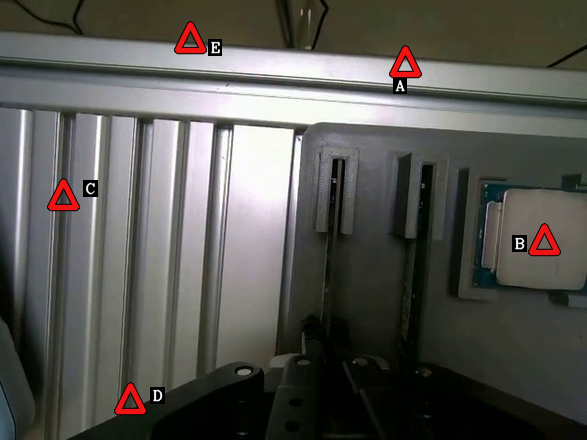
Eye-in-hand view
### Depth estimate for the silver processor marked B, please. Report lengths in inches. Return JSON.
{"result_in": 6.0}

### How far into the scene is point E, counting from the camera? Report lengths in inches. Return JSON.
{"result_in": 39.6}

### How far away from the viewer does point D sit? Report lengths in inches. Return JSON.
{"result_in": 7.3}

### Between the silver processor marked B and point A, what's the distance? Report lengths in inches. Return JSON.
{"result_in": 4.0}

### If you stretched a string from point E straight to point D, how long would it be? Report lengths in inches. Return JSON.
{"result_in": 41.1}

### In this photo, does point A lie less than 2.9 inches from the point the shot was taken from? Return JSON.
{"result": false}

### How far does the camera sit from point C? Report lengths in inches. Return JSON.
{"result_in": 7.2}

